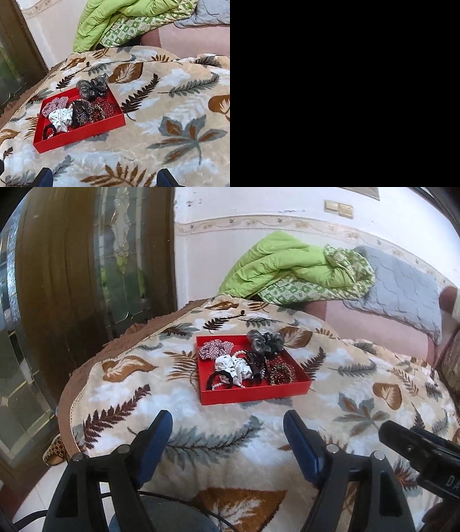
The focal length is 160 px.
The spot at pixel (x=189, y=19) from the spot at pixel (x=54, y=49), distance?
A. 0.700 m
B. 0.464 m
C. 0.308 m
D. 1.055 m
D
How do the spot at pixel (x=186, y=125) and the spot at pixel (x=123, y=71) compare, which is closer to the camera?
A. the spot at pixel (x=123, y=71)
B. the spot at pixel (x=186, y=125)
B
closer to camera: the pink sofa at (x=216, y=39) or the spot at pixel (x=165, y=163)?
A. the pink sofa at (x=216, y=39)
B. the spot at pixel (x=165, y=163)
B
Give me the depth of the spot at pixel (x=104, y=1).
A. 0.466 m
B. 0.303 m
C. 0.197 m
D. 0.718 m
D
Is the spot at pixel (x=140, y=113) nearer the camera than the spot at pixel (x=189, y=19) is?
A. Yes
B. No
A
Estimate the camera's range to the spot at pixel (x=54, y=49).
A. 1.760 m
B. 1.230 m
C. 0.859 m
B
How far is the spot at pixel (x=140, y=113) from the pink sofa at (x=216, y=39)?
A. 0.241 m
B. 1.018 m
C. 0.495 m
C
